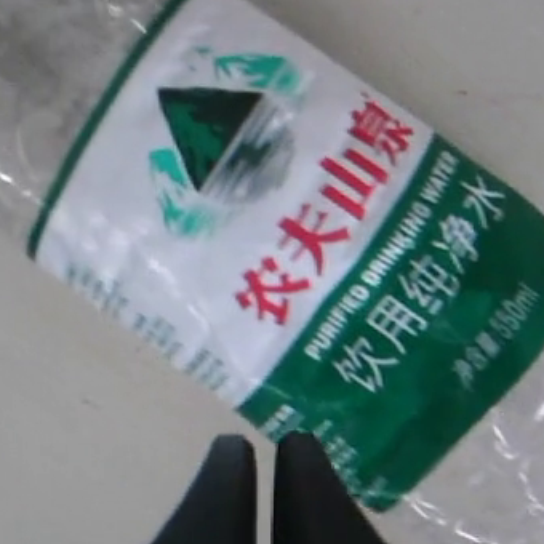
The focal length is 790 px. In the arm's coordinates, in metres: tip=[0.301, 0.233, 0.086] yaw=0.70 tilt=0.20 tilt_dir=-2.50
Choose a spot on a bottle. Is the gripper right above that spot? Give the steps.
Bottle: at (320, 250)
Where the gripper would land: (304, 373)
Error right in the picture ≈ 0.002 m
Error up in the picture ≈ 0.026 m
Picture right, in the arm's axes = (cos(yaw), sin(yaw)) = (cos(0.70), sin(0.70)) = (0.765, 0.644)
Picture up, in the arm's axes = (-sin(yaw), cos(yaw)) = (-0.644, 0.765)
Move = error right × picture right + error up × picture up = 0.002 × (0.765, 0.644) + 0.026 × (-0.644, 0.765) = (-0.015, 0.021) m
Goal = tip + move = (0.301, 0.233) + (-0.015, 0.021) = (0.286, 0.254) m
Length of the move = √((-0.015)² + 0.021²) = 0.026 m
Lined up (within 0.02 m)? 0.026 ≥ 0.02, so no
